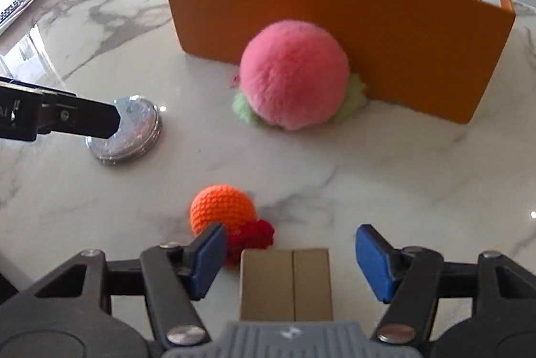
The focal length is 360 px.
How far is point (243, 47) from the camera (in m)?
0.32
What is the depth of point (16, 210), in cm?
24.9
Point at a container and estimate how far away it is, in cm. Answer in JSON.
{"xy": [346, 24], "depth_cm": 26.1}
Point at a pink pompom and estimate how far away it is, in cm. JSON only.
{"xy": [293, 75], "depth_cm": 24.1}
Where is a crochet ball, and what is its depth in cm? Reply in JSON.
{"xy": [222, 207], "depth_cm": 20.9}
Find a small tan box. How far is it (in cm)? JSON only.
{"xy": [286, 283], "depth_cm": 16.0}
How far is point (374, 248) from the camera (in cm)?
11.1
